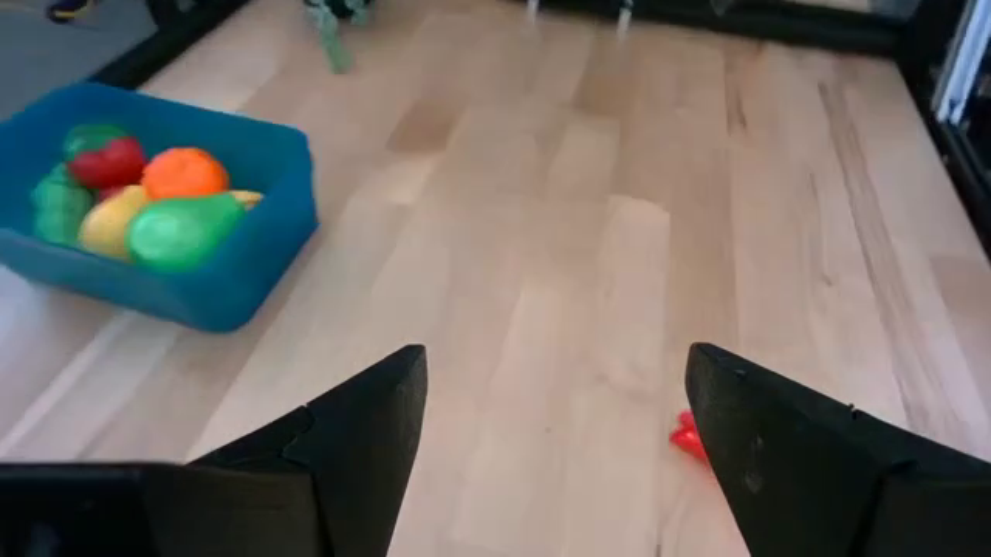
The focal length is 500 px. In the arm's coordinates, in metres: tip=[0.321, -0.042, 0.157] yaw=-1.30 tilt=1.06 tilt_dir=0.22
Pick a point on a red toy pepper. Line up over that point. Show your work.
Red toy pepper: pixel (109, 167)
Going straight down, the gripper lands at: (490, 552)
Gap right in the picture ≈ -0.250 m
Gap up in the picture ≈ 0.205 m
Picture right, in the arm's axes = (cos(yaw), sin(yaw)) = (cos(-1.30), sin(-1.30)) = (0.267, -0.964)
Picture up, in the arm's axes = (-sin(yaw), cos(yaw)) = (0.964, 0.267)
Move = gap right · picture right + gap up · picture up = -0.250 · (0.267, -0.964) + 0.205 · (0.964, 0.267) = (0.131, 0.296) m
New position = tip + move = (0.321, -0.042) + (0.131, 0.296) = (0.452, 0.254) m
Length of the move = √(0.131² + 0.296²) = 0.324 m
Lined up before moving (within 0.02 m)? 0.324 ≥ 0.02, so no
